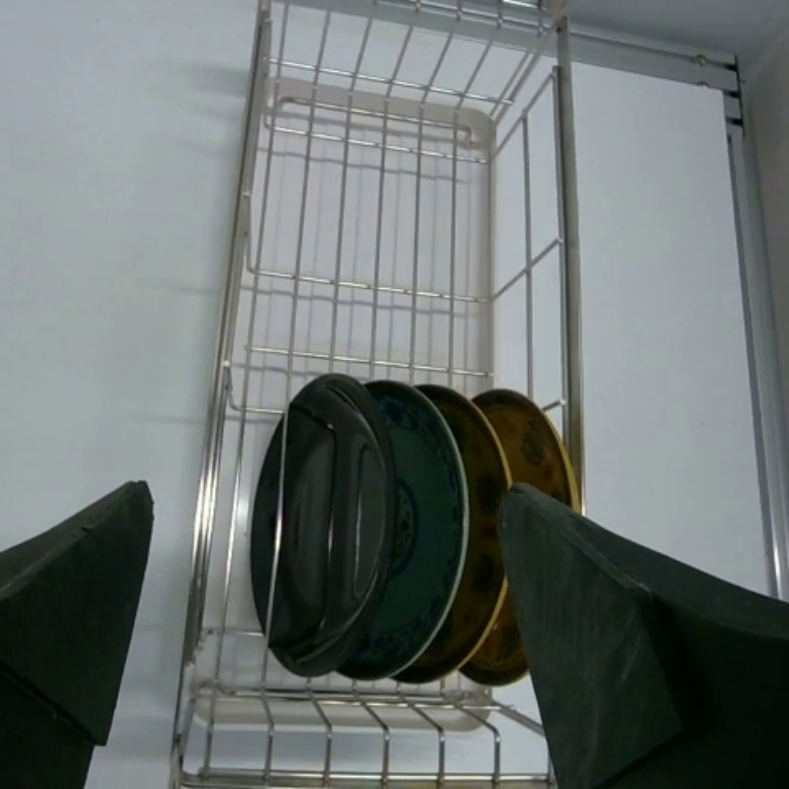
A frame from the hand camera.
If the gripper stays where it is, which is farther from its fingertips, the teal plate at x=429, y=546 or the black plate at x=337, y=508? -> the black plate
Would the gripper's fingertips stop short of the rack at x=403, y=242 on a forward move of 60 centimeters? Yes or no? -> no
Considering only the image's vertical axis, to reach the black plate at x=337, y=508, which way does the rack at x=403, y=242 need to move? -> down
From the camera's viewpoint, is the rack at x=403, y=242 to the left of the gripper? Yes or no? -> no
